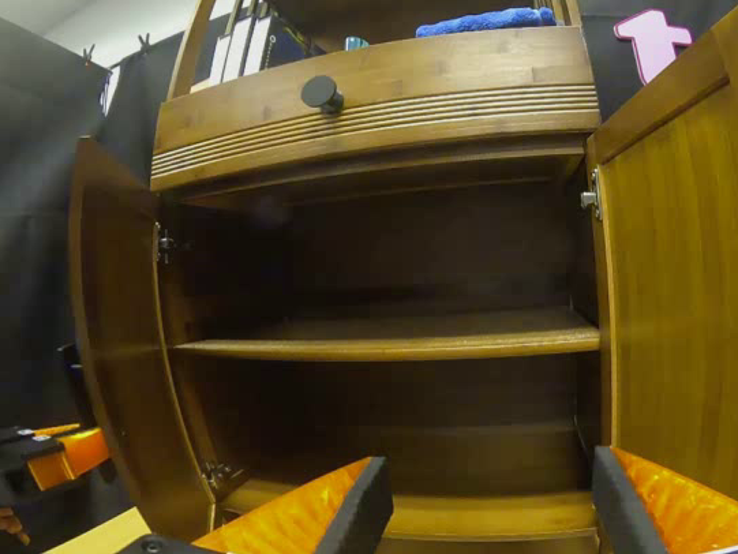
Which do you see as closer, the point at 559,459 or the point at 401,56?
the point at 401,56

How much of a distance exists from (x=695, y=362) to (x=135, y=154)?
4.202 feet

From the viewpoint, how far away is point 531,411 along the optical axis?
792 mm

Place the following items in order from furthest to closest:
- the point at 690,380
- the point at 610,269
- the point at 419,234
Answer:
1. the point at 419,234
2. the point at 610,269
3. the point at 690,380

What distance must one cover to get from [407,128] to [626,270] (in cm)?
28.7

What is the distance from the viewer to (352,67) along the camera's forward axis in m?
0.477

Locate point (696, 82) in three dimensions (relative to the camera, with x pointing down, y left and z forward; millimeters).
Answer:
(-121, -166, 162)

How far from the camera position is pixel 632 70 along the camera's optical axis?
0.868 m

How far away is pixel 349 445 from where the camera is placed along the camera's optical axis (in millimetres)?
821

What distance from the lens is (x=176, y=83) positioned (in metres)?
0.644

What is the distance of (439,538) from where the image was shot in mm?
498

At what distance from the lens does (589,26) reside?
90.1 cm

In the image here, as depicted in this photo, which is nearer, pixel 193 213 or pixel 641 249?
pixel 641 249

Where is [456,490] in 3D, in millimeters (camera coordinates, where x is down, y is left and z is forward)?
(385, -118, 610)

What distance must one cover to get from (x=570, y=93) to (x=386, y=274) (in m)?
0.519

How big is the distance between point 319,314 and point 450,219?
32.9cm

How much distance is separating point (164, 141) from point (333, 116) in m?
0.277

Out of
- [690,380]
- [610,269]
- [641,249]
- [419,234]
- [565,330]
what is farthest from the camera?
[419,234]

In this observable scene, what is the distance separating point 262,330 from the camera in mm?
696

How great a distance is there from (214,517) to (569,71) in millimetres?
847

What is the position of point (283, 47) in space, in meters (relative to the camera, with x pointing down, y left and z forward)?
(-0.471, 0.187, 0.701)

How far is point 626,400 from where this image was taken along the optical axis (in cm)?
34.6

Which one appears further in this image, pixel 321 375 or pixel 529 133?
pixel 321 375
